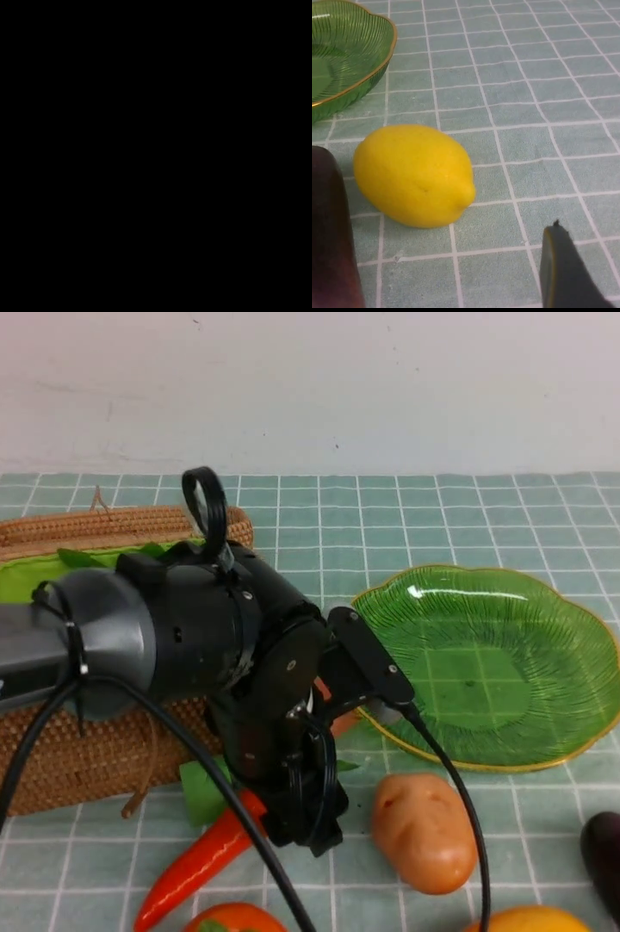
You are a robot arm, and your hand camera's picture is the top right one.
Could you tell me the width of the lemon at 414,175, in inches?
around 3.1 inches
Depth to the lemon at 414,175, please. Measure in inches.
around 9.1 inches
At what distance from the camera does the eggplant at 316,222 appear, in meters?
around 0.216 meters
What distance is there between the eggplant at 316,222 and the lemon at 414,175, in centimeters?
around 6.1 centimeters
